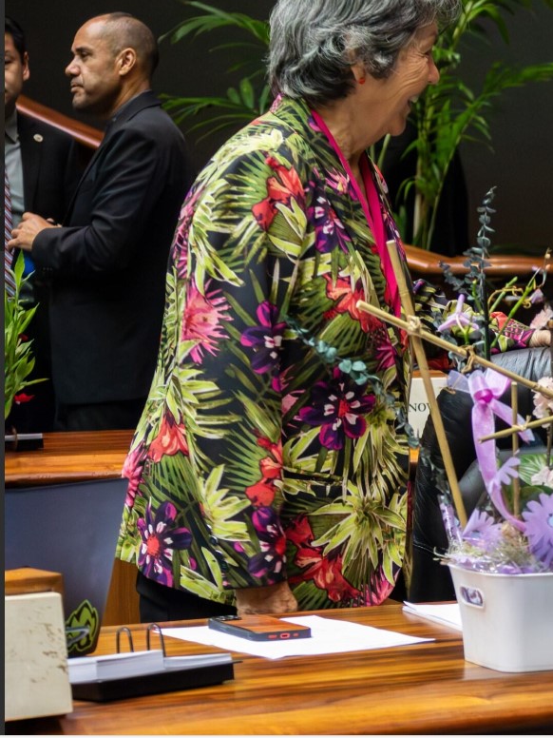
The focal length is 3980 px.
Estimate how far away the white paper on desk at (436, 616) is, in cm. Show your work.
Edges: (402, 609), (459, 609)
True span across the view ≈ 5.5 cm
Span in the image = 459 - 402 = 57 px
Depth = focal length × true span / span in the image = 3980 × 5.5 / 57 = 384.0 cm
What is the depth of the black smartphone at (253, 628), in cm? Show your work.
Edges: (210, 628), (310, 629)
True span across the view ≈ 9.5 cm
Span in the image = √((310 - 210)² + (629 - 628)²) = 100 px
Depth = focal length × true span / span in the image = 3980 × 9.5 / 100 = 378.1 cm
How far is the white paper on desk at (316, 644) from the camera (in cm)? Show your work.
Edges: (163, 629), (430, 641)
True span across the view ≈ 25.0 cm
Span in the image = √((430 - 163)² + (641 - 629)²) = 267 px
Depth = focal length × true span / span in the image = 3980 × 25.0 / 267 = 372.7 cm
